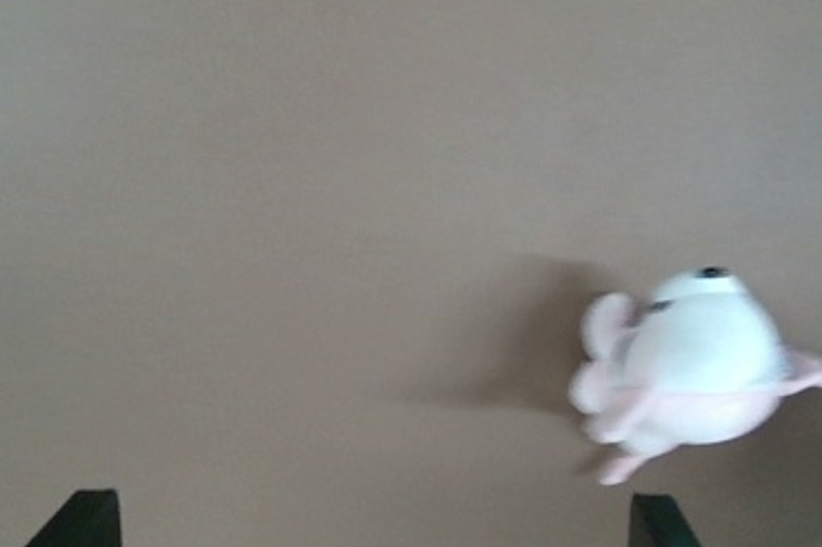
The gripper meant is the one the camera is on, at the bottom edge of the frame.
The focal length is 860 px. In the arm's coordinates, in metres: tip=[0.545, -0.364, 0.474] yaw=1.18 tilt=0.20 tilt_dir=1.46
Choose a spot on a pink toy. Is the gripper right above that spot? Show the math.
Pink toy: pixel (696, 370)
Spot straight below the gripper: (289, 285)
Gap right in the picture ≈ 0.239 m
Gap up in the picture ≈ -0.045 m
Picture right, in the arm's axes = (cos(yaw), sin(yaw)) = (cos(1.18), sin(1.18)) = (0.381, 0.925)
Picture up, in the arm's axes = (-sin(yaw), cos(yaw)) = (-0.925, 0.381)
Move = gap right · picture right + gap up · picture up = 0.239 · (0.381, 0.925) + (-0.045) · (-0.925, 0.381) = (0.133, 0.204) m
New position = tip + move = (0.545, -0.364) + (0.133, 0.204) = (0.678, -0.160) m
Distance to move = √(0.133² + 0.204²) = 0.244 m
Lined up (within 0.02 m)? 0.244 ≥ 0.02, so no
